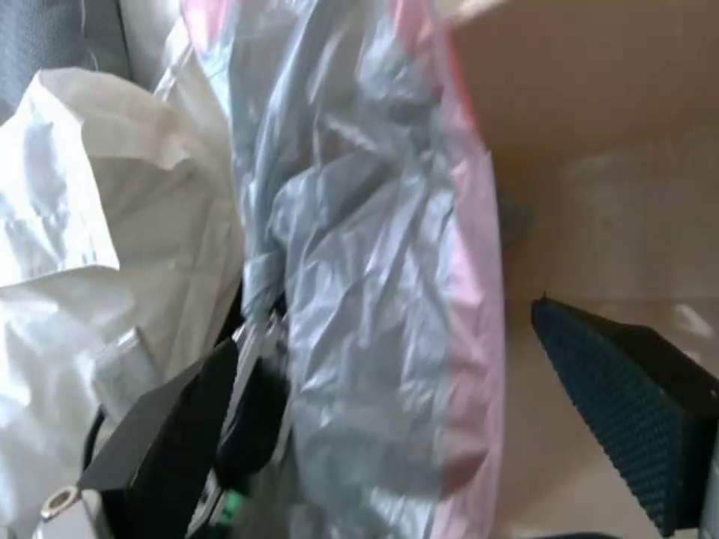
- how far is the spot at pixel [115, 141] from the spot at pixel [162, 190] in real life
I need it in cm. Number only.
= 7.0
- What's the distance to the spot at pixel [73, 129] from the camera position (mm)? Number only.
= 341
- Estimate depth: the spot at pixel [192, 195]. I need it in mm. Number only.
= 478
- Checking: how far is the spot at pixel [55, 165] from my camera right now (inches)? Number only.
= 13.7
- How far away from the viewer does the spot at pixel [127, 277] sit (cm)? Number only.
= 43.8
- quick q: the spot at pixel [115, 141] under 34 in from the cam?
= Yep
